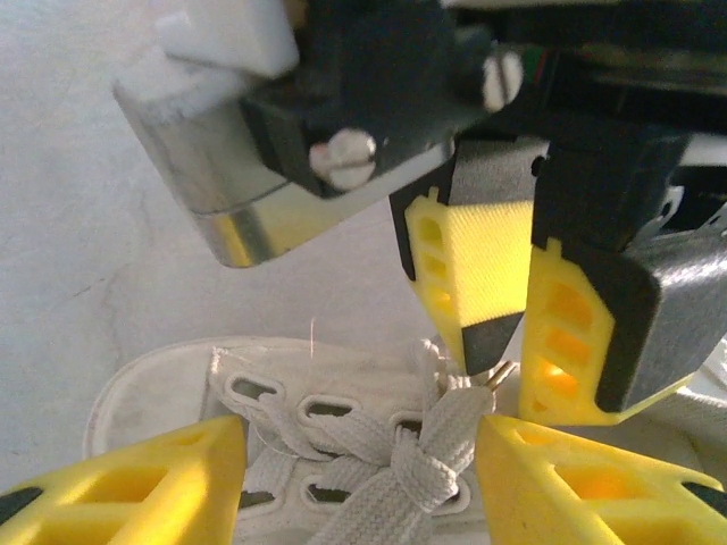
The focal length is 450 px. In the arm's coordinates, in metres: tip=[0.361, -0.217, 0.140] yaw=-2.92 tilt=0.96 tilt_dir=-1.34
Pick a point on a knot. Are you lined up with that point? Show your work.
Knot: pixel (425, 477)
Where the gripper would land, going straight down: (363, 466)
Error right in the picture ≈ 0.015 m
Error up in the picture ≈ -0.004 m
Picture right, in the arm's axes = (cos(yaw), sin(yaw)) = (cos(-2.92), sin(-2.92)) = (-0.976, -0.220)
Picture up, in the arm's axes = (-sin(yaw), cos(yaw)) = (0.220, -0.976)
Move = error right × picture right + error up × picture up = 0.015 × (-0.976, -0.220) + (-0.004) × (0.220, -0.976) = (-0.016, 0.001) m
Target = tip + move = (0.361, -0.217) + (-0.016, 0.001) = (0.345, -0.216) m
Distance to move = √((-0.016)² + 0.001²) = 0.016 m
Lined up (within 0.02 m)? 0.016 < 0.02, so yes
